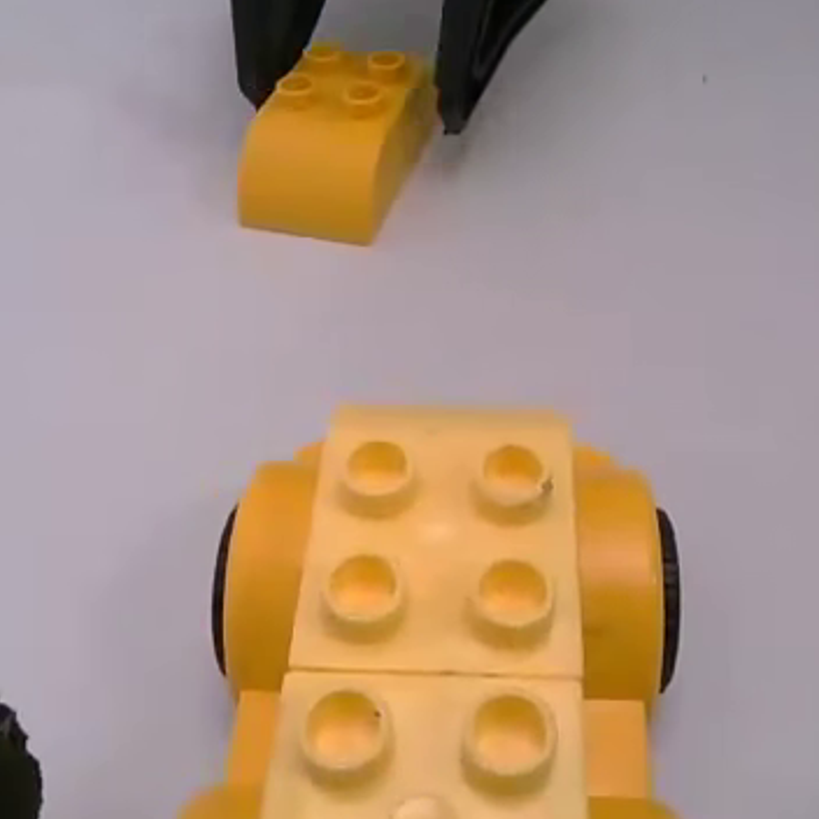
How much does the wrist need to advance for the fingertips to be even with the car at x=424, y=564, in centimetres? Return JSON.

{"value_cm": 1.7}

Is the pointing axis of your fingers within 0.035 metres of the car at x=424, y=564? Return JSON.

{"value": true}

